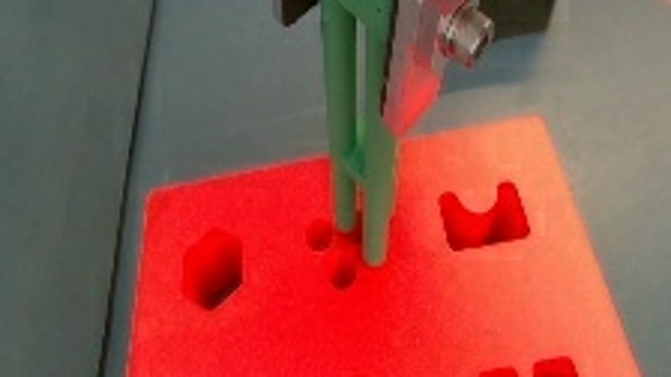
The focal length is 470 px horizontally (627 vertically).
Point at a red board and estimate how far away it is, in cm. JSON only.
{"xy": [498, 360], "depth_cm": 20.8}
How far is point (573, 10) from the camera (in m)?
0.372
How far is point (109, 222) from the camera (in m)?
0.312
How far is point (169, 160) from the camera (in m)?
0.346
